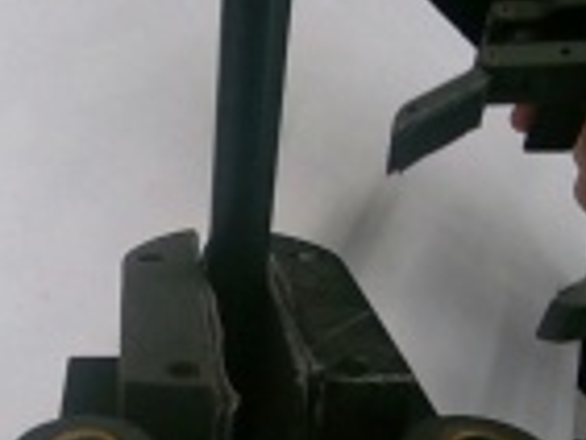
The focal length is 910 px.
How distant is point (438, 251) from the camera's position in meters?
0.405

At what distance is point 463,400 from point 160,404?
0.960 feet

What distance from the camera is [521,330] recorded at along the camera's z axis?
1.370 feet

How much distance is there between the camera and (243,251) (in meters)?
0.097

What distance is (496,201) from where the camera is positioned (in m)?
0.473

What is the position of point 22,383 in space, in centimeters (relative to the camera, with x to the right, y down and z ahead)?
(-6.8, 4.1, 21.9)

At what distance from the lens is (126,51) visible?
33.0 cm

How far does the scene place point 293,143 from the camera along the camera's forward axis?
0.374 m

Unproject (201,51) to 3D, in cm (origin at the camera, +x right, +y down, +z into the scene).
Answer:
(-3.8, -6.7, 36.5)

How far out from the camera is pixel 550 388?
16.07 inches

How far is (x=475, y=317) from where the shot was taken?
1.300 ft

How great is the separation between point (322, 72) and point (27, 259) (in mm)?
212

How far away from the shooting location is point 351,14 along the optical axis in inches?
18.78

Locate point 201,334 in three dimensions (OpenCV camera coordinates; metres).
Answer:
(-0.009, 0.011, 0.087)
